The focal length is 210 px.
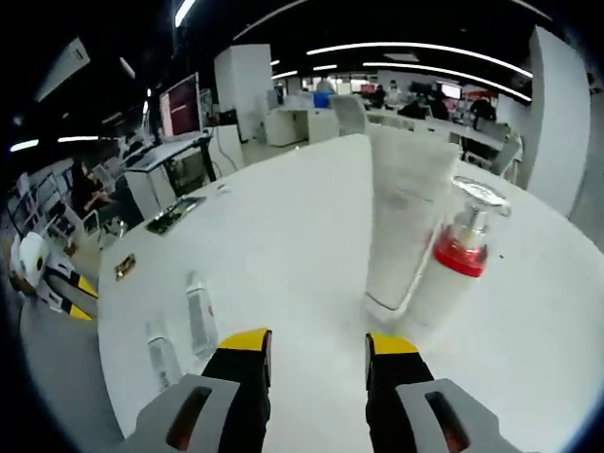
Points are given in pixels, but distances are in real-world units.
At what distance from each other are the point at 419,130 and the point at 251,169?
192.1cm

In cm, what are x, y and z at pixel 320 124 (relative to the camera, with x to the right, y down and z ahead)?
(23.0, -138.7, 255.6)

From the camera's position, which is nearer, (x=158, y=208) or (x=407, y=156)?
(x=407, y=156)

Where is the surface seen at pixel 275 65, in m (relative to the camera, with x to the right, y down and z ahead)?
(-0.817, -4.477, 4.396)

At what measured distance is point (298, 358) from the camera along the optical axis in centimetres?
17.5

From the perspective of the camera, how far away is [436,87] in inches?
124.57

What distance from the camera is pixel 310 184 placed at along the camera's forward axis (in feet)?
1.596

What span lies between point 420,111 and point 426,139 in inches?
100.07

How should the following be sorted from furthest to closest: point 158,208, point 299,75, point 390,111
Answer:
point 299,75, point 390,111, point 158,208

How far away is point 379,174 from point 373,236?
5.2 centimetres

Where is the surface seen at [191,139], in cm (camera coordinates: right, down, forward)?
(-38.9, -30.7, 59.8)

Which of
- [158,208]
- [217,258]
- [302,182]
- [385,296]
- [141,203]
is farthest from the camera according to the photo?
[158,208]

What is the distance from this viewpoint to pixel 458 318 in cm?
17.6

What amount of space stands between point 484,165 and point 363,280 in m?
2.220

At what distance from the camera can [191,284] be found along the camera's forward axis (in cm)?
22.7

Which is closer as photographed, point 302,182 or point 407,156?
point 407,156

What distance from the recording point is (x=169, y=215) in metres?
0.440

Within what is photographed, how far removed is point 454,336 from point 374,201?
18.5 cm

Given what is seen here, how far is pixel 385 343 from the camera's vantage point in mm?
82

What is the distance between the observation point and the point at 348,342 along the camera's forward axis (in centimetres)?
18.3

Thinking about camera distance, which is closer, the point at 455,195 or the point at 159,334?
the point at 455,195

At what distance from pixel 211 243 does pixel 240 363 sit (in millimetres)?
301

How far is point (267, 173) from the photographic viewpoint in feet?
1.878
